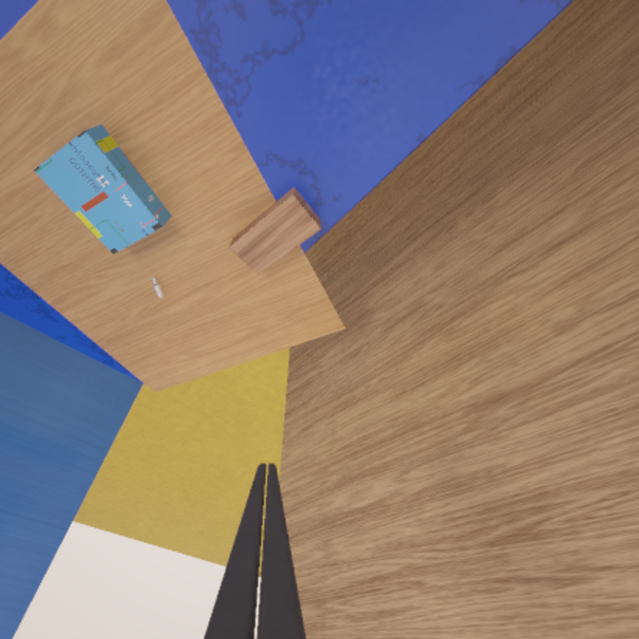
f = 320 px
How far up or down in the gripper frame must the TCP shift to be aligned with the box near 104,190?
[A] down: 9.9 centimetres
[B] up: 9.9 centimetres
[B] up: 9.9 centimetres
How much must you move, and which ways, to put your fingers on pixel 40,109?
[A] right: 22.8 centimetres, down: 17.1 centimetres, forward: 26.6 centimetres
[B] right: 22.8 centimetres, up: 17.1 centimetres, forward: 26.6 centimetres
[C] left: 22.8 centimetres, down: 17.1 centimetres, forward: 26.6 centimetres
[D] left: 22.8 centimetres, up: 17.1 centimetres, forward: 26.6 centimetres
[D] left: 22.8 centimetres, up: 17.1 centimetres, forward: 26.6 centimetres
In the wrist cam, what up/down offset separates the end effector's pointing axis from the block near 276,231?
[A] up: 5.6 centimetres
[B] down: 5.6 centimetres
[A] up: 5.6 centimetres
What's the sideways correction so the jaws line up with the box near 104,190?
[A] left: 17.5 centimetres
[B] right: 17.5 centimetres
[A] left: 17.5 centimetres
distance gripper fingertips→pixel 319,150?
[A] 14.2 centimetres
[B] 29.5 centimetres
[B] 29.5 centimetres
